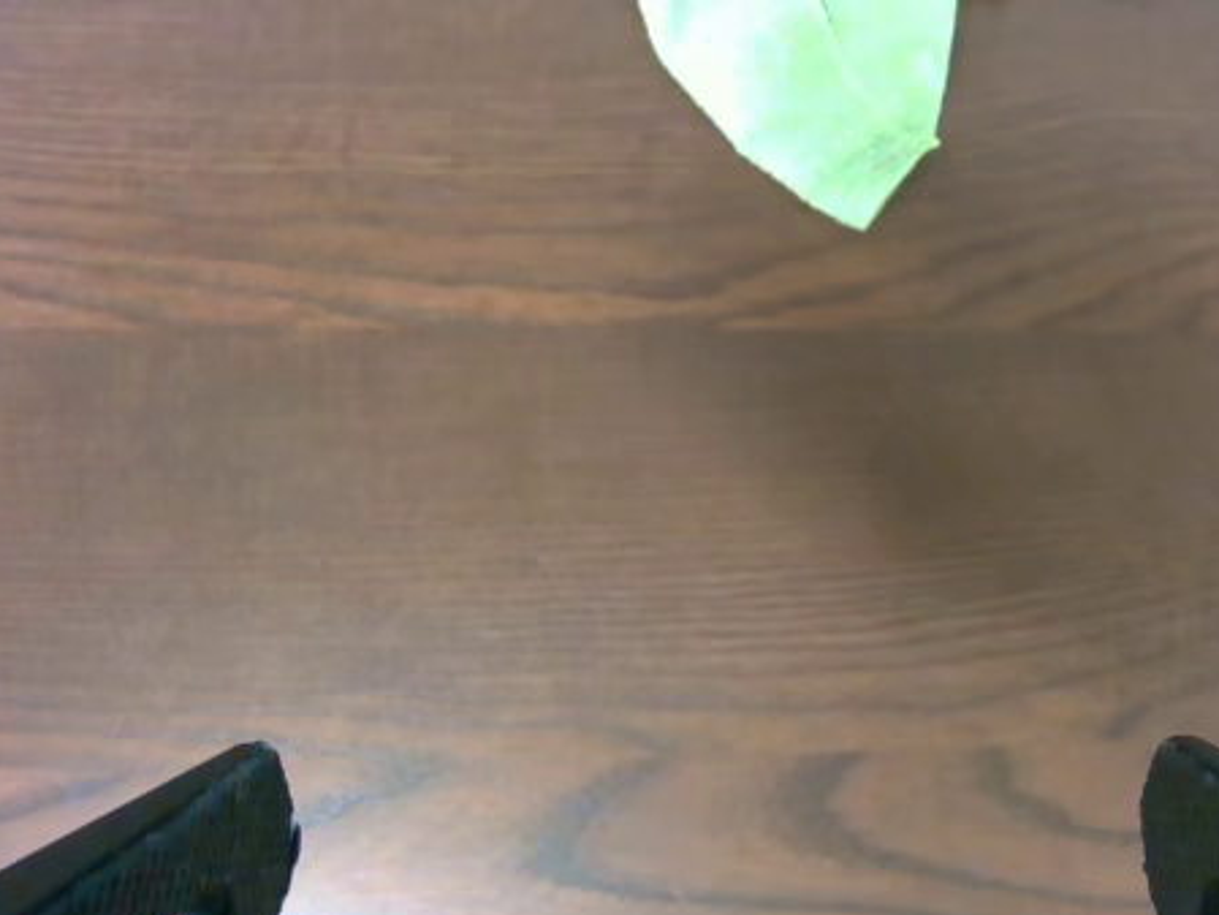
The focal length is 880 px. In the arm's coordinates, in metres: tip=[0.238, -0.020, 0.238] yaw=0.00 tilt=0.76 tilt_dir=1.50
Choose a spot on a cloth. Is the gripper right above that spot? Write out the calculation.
Cloth: pixel (810, 77)
Going straight down, the gripper lands at: (661, 789)
Offset right in the picture ~ 0.061 m
Offset up in the picture ~ 0.310 m
Picture right, in the arm's axes = (cos(yaw), sin(yaw)) = (cos(0.00), sin(0.00)) = (1.000, 0.000)
Picture up, in the arm's axes = (-sin(yaw), cos(yaw)) = (0.000, 1.000)
Move = offset right * picture right + offset up * picture up = 0.061 * (1.000, 0.000) + 0.310 * (0.000, 1.000) = (0.061, 0.310) m
New position = tip + move = (0.238, -0.020) + (0.061, 0.310) = (0.299, 0.290) m
Length of the move = sqrt(0.061**2 + 0.310**2) = 0.316 m
Lined up (within 0.02 m)? 0.316 >= 0.02, so no
